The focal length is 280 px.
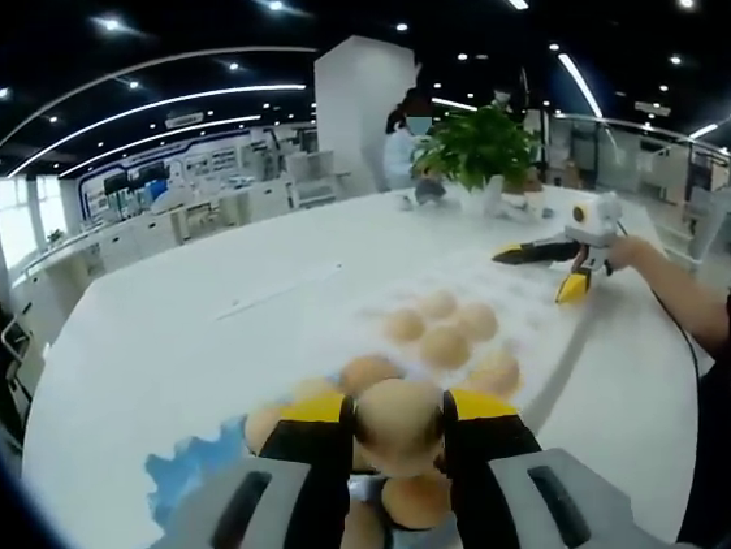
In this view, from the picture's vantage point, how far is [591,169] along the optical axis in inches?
155.88

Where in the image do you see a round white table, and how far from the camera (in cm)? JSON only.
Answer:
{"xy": [161, 338], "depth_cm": 32.9}

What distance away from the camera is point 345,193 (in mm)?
2954

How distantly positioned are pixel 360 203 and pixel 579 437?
1.042m

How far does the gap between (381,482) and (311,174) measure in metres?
3.027

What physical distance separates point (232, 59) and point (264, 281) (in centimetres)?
432.1

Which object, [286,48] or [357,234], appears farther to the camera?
[286,48]

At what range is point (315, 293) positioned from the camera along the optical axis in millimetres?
425

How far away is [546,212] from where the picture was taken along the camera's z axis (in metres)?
0.752

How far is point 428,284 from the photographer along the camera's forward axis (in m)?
0.357

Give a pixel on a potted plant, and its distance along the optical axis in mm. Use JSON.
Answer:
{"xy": [481, 151], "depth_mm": 626}

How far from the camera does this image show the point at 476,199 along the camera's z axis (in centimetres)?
74.6

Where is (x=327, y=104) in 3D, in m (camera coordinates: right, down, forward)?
(-0.578, -2.313, 3.246)

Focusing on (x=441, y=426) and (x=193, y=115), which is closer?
(x=441, y=426)

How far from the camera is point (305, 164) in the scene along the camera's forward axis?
2.802 meters

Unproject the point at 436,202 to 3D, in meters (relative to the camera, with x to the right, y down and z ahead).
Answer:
(0.266, -0.274, 0.995)

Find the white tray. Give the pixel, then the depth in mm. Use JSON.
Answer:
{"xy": [522, 316], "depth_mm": 263}

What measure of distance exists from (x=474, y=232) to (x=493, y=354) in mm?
488

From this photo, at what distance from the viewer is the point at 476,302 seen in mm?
304

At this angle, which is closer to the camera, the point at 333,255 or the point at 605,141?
the point at 333,255
